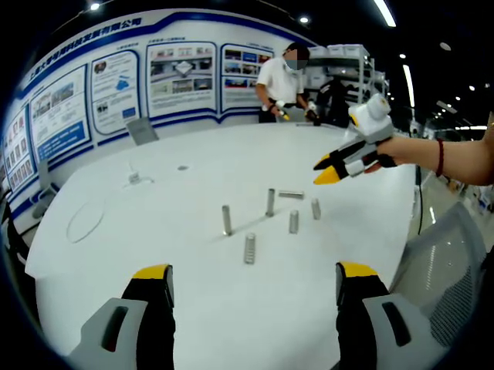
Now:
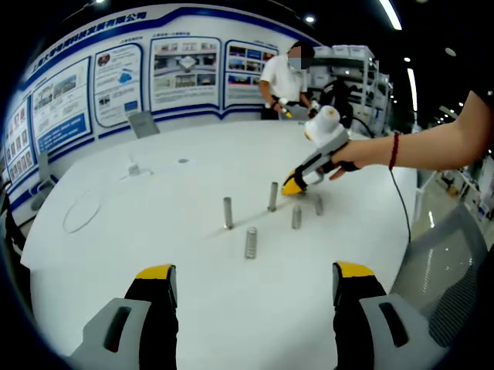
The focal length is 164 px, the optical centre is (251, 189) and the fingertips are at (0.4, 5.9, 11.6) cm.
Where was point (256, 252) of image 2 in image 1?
[255, 257]
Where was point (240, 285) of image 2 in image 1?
[240, 289]
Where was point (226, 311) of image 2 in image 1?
[227, 314]
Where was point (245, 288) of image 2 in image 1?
[244, 292]
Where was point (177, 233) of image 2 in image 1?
[177, 239]
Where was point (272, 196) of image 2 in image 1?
[269, 202]
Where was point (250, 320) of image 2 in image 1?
[250, 322]
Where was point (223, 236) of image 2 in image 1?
[222, 242]
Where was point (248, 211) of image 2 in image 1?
[247, 217]
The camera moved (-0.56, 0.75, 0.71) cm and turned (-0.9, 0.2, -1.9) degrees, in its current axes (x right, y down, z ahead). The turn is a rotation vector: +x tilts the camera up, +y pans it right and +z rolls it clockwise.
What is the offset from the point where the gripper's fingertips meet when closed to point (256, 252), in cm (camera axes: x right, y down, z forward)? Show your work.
In image 1: (255, 257)
Lens distortion: small
With the camera's turn undone = (255, 257) rotated by (0.9, -0.2, 1.9) degrees = (252, 254)
Disparity in x = 252 - 256 = -4 px, too small to triangulate
Depth ~ 22.7 cm
Right of the camera ~ 0.6 cm
Down from the camera ~ 9.2 cm
From the fingertips = (right, down, depth) - fingertips = (0.6, 9.2, 22.7) - (0.4, 5.9, 11.6) = (0.2, 3.3, 11.1) cm
Would the fingertips close on that exact spot? no
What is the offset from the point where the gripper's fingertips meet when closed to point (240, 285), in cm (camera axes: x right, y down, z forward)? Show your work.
In image 1: (240, 289)
Lens distortion: too large to triangulate
Depth ~ 18.0 cm
Right of the camera ~ -1.4 cm
Down from the camera ~ 12.1 cm
From the fingertips = (right, down, depth) - fingertips = (-1.4, 12.1, 18.0) - (0.4, 5.9, 11.6) = (-1.8, 6.2, 6.4) cm
Would the fingertips close on that exact spot? no
